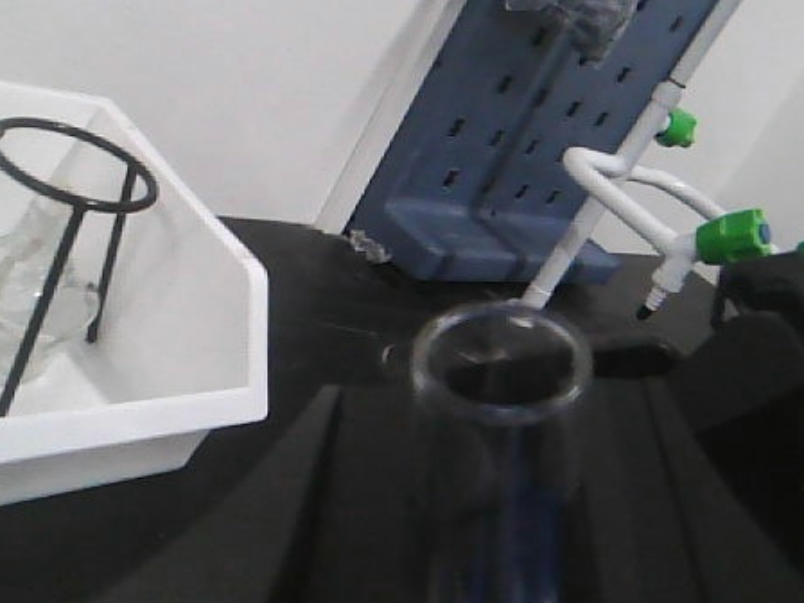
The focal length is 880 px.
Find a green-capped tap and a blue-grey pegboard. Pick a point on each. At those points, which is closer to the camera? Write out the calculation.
Green-capped tap: at (736, 237), depth: about 65.9 cm
Blue-grey pegboard: at (469, 198), depth: about 94.8 cm
Depths: 65.9 < 94.8
Answer: green-capped tap
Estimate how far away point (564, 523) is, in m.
0.086
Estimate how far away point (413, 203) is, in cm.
87.4
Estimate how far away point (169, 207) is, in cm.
49.2
